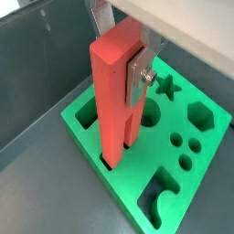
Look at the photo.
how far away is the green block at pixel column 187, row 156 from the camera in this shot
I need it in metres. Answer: 0.238 metres
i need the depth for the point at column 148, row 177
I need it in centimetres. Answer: 22.1 centimetres
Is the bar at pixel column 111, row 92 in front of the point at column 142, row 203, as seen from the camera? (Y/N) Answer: Y
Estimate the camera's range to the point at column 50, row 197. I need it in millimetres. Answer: 252 millimetres
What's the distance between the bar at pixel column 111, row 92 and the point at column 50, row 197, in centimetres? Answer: 21.1 centimetres
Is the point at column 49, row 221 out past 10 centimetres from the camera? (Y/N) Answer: Y
